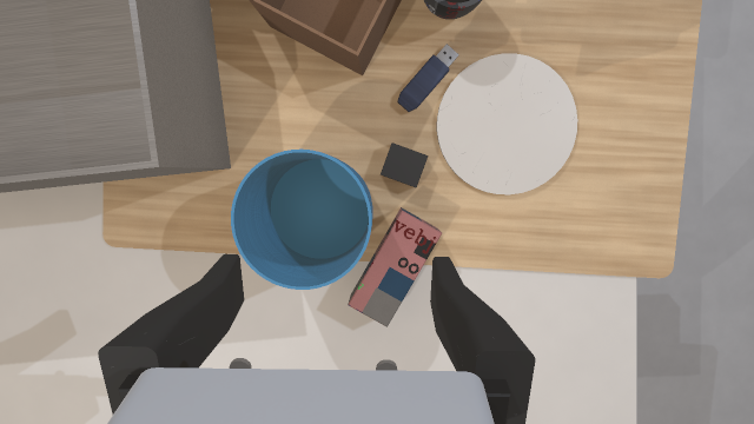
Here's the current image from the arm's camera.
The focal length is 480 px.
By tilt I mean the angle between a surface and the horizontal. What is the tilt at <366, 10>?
0°
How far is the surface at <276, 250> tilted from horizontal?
88°
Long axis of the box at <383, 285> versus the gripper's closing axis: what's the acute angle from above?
61°
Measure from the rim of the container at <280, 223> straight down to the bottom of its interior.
0.081 m
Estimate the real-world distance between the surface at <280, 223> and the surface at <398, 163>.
0.098 m
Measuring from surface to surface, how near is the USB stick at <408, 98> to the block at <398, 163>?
0.025 m
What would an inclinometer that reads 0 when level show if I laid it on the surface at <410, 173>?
0°
